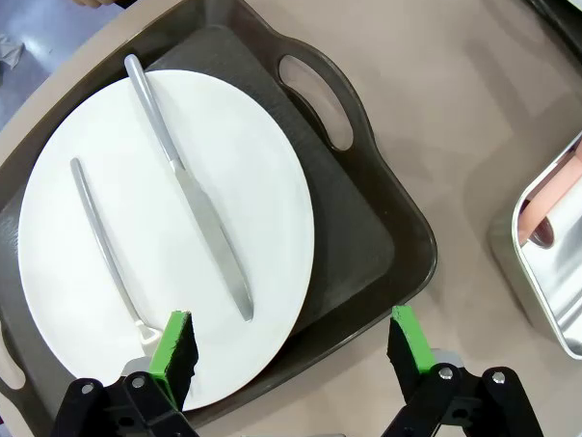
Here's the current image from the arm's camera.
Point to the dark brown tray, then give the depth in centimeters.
(365, 244), 23 centimetres

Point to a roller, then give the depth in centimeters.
I don't see any roller in this image.

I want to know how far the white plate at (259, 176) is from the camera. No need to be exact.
23 centimetres

